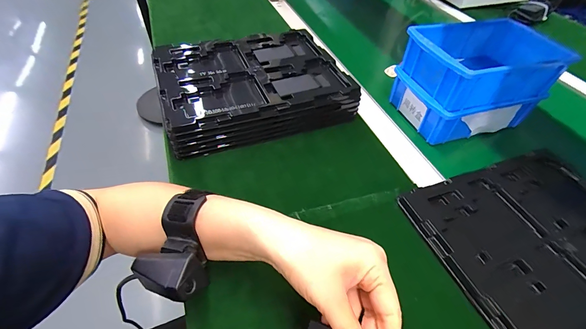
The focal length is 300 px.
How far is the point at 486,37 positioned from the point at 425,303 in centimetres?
44.2

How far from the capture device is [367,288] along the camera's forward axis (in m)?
0.220

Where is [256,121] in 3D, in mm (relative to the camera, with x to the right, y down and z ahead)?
(-49, -58, 398)

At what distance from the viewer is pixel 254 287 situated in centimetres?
29.6

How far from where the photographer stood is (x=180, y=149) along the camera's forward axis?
0.381 metres

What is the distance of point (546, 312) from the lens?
27.9cm

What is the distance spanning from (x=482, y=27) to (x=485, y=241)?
348mm

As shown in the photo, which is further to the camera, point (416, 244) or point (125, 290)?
point (125, 290)

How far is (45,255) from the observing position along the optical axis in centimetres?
23.1

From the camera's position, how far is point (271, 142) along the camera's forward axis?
1.417ft

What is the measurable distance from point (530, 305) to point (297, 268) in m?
0.242

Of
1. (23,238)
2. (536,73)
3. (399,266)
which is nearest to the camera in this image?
(23,238)

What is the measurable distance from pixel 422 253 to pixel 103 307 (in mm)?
452

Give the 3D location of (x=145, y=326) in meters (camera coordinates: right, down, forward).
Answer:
(-0.236, 0.260, 0.480)

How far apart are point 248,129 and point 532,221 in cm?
36.7

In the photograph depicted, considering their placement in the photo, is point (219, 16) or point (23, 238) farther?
point (219, 16)

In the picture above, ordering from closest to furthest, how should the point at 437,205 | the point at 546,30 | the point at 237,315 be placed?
the point at 237,315 → the point at 437,205 → the point at 546,30

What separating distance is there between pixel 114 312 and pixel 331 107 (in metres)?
0.448

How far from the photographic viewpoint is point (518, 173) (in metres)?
0.409

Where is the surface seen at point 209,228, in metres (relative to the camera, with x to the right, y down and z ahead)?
(-0.069, 0.053, 0.249)

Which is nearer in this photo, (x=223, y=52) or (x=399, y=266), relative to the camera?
(x=399, y=266)

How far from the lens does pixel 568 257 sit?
32.7cm

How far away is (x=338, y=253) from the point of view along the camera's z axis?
0.711 ft
